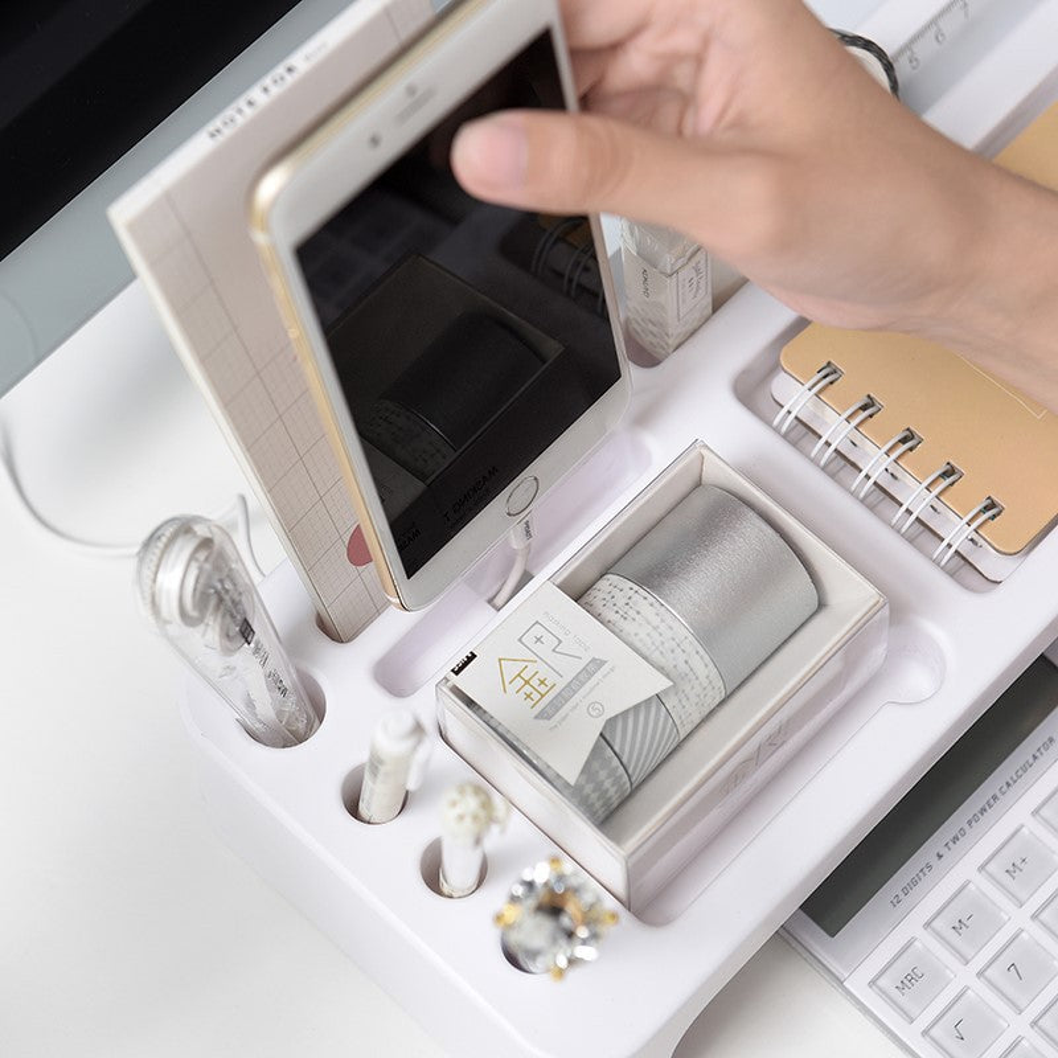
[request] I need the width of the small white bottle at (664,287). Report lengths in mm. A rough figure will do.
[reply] 25mm
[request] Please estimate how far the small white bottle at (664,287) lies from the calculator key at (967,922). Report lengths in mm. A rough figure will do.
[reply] 201mm
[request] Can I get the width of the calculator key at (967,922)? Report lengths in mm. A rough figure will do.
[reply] 16mm
